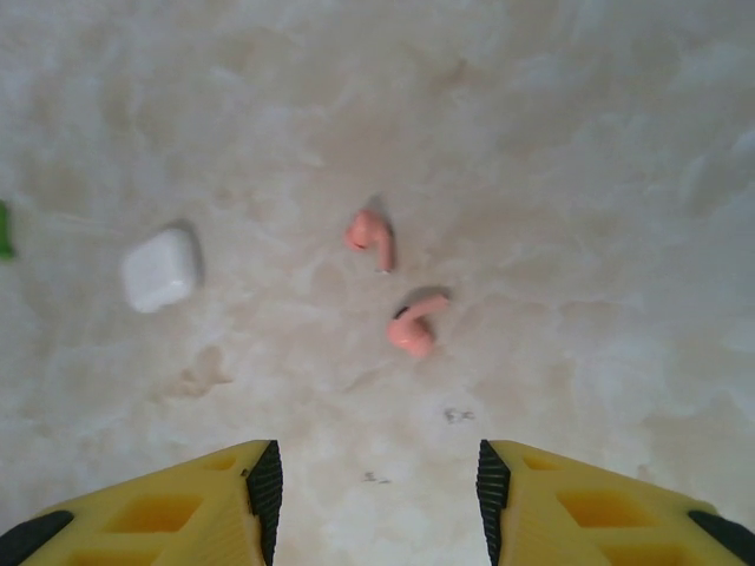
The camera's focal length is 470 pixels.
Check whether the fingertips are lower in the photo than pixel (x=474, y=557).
no
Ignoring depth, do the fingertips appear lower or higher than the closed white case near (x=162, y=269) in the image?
lower
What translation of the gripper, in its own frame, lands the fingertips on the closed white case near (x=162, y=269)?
129 millimetres to the left, 38 millimetres down, 186 millimetres forward
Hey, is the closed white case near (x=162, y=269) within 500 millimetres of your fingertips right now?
yes
